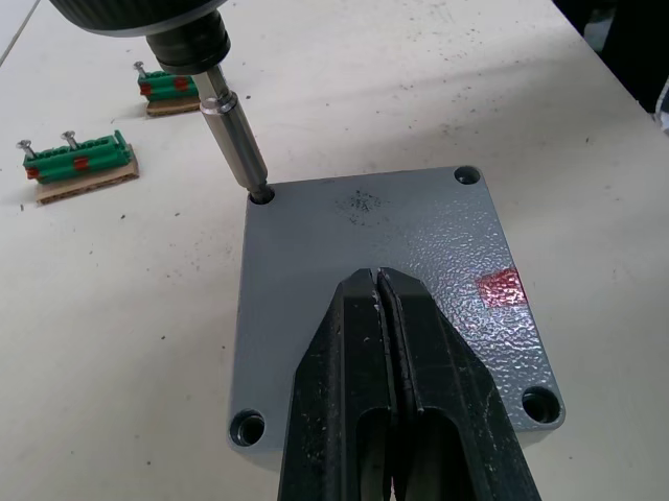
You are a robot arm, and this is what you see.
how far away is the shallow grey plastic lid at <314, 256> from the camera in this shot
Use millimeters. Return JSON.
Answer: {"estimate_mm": 109}
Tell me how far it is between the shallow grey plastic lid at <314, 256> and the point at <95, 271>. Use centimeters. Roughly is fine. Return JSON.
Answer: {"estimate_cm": 13}
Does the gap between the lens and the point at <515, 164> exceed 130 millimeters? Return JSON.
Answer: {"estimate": true}
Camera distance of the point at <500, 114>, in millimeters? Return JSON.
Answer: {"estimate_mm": 221}
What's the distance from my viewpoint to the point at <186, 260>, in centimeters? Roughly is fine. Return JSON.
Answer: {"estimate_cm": 18}
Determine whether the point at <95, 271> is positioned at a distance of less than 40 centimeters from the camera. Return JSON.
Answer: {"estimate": true}
